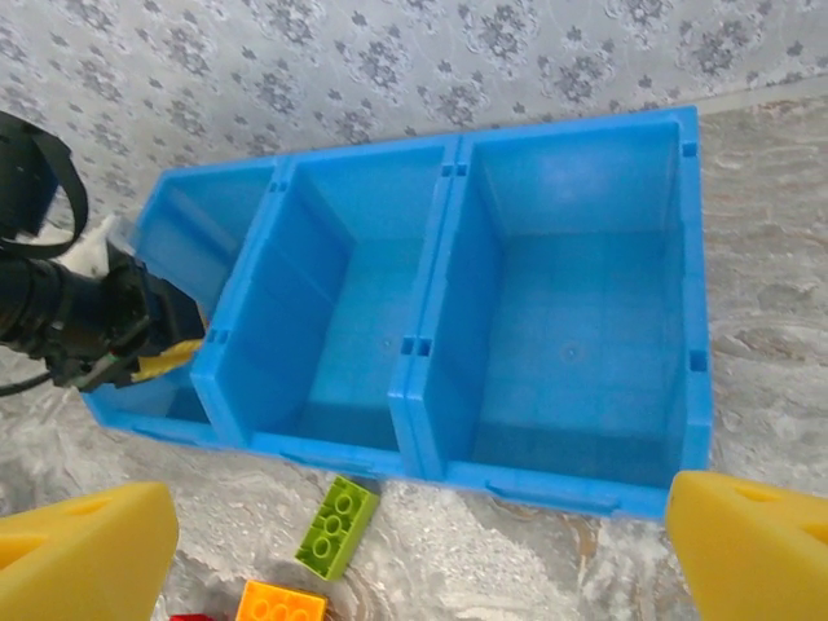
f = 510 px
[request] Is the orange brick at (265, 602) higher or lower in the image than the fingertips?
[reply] Lower
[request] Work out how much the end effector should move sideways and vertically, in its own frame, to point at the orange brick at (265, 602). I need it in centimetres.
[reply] 10.4 cm to the left, then 25.8 cm down
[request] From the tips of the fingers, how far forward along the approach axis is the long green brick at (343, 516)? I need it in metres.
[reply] Around 0.196 m
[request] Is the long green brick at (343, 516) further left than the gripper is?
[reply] Yes
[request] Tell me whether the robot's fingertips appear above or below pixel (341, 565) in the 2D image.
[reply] Above
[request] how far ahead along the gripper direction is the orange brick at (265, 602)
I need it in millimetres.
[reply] Around 159 mm
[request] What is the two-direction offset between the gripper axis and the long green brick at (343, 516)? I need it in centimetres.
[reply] 5.2 cm to the left, then 21.8 cm down
